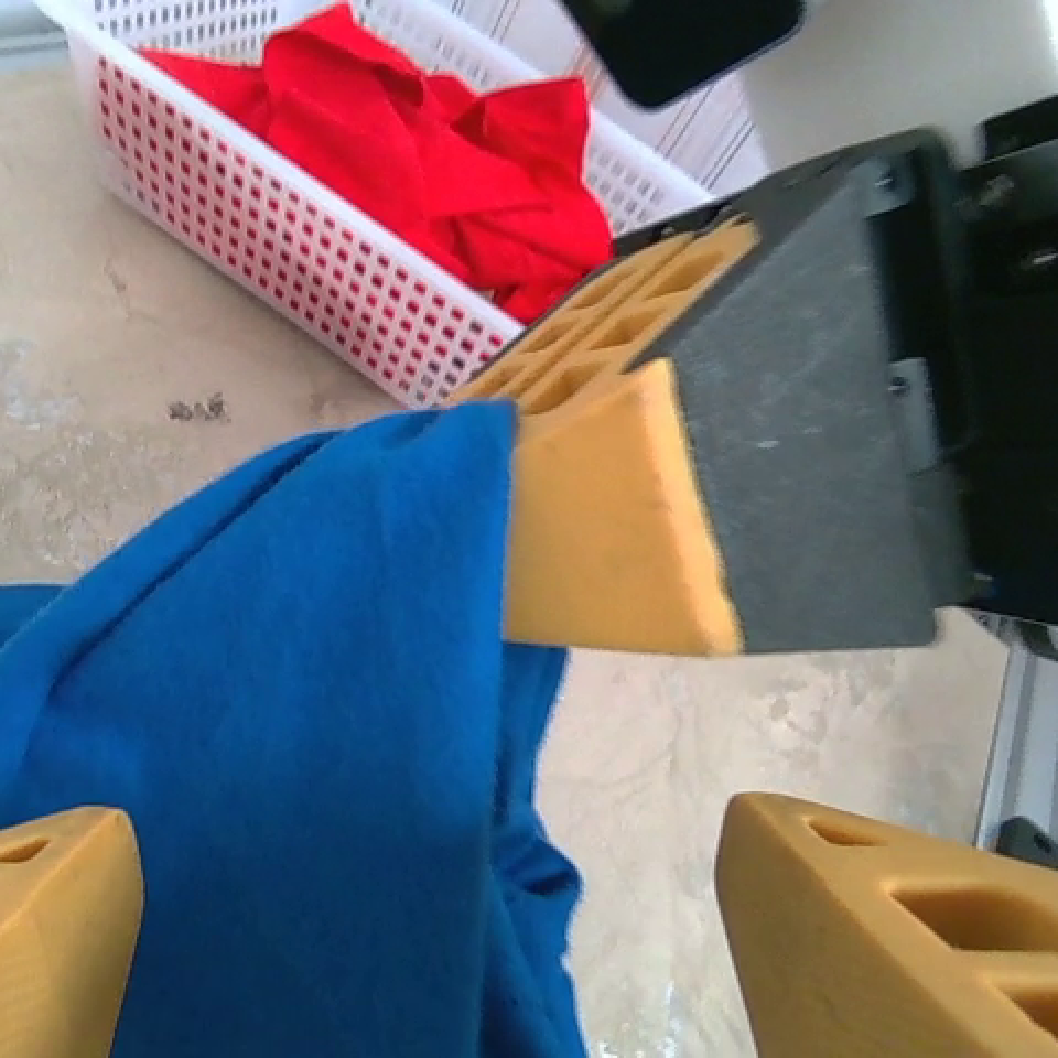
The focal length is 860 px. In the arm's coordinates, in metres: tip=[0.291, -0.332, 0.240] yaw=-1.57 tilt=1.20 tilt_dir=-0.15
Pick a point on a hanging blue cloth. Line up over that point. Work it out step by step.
Hanging blue cloth: pixel (270, 728)
Going straight down, the gripper lands at: (409, 848)
Error right in the picture ≈ -0.017 m
Error up in the picture ≈ 0.013 m
Picture right, in the arm's axes = (cos(yaw), sin(yaw)) = (cos(-1.57), sin(-1.57)) = (0.001, -1.000)
Picture up, in the arm's axes = (-sin(yaw), cos(yaw)) = (1.000, 0.001)
Move = error right * picture right + error up * picture up = -0.017 * (0.001, -1.000) + 0.013 * (1.000, 0.001) = (0.013, 0.017) m
New position = tip + move = (0.291, -0.332) + (0.013, 0.017) = (0.304, -0.315) m
Length of the move = sqrt(0.013^2 + 0.017^2) = 0.021 m
Lined up before moving (within 0.02 m)? 0.021 >= 0.02, so no
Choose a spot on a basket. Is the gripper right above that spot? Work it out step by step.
Basket: pixel (292, 221)
Going straight down, the gripper lands at: (409, 848)
Error right in the picture ≈ -0.016 m
Error up in the picture ≈ 0.340 m
Picture right, in the arm's axes = (cos(yaw), sin(yaw)) = (cos(-1.57), sin(-1.57)) = (0.001, -1.000)
Picture up, in the arm's axes = (-sin(yaw), cos(yaw)) = (1.000, 0.001)
Move = error right * picture right + error up * picture up = -0.016 * (0.001, -1.000) + 0.340 * (1.000, 0.001) = (0.340, 0.016) m
New position = tip + move = (0.291, -0.332) + (0.340, 0.016) = (0.631, -0.316) m
Length of the move = sqrt(0.340^2 + 0.016^2) = 0.340 m
Lined up (within 0.02 m)? 0.340 >= 0.02, so no
